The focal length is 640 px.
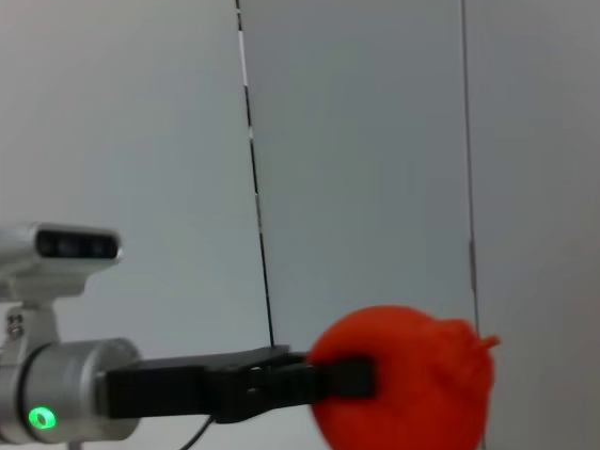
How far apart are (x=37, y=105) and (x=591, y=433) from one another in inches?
26.22

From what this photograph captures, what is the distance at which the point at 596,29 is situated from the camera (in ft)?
1.470

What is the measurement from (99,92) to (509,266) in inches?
20.89

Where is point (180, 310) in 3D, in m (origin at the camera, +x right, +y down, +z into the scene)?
(-0.162, 0.117, 0.881)

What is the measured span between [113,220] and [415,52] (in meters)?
0.438

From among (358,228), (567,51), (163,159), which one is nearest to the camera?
(567,51)

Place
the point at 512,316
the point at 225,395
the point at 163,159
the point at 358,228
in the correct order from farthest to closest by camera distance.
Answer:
1. the point at 163,159
2. the point at 358,228
3. the point at 512,316
4. the point at 225,395

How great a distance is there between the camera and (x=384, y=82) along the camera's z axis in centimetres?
64.4

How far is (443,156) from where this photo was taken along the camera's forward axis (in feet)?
1.934

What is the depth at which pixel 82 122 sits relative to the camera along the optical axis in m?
0.792

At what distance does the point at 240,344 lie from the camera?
0.928 metres

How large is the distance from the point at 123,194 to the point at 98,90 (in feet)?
0.435

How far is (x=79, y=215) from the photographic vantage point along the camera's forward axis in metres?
0.803

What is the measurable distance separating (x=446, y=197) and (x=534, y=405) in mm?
191

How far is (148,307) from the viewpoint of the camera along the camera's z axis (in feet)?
2.822

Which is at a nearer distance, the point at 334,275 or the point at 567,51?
the point at 567,51

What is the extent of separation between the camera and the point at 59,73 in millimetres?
774

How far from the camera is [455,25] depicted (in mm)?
556

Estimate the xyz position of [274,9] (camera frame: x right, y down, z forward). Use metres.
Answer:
(-0.031, -0.268, 0.800)

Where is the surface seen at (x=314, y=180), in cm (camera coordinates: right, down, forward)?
(1.7, -5.4, 78.0)

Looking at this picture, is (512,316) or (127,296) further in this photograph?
(127,296)

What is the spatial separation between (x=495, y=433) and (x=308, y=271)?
316 millimetres

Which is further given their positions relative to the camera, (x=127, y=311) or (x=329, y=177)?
(x=127, y=311)
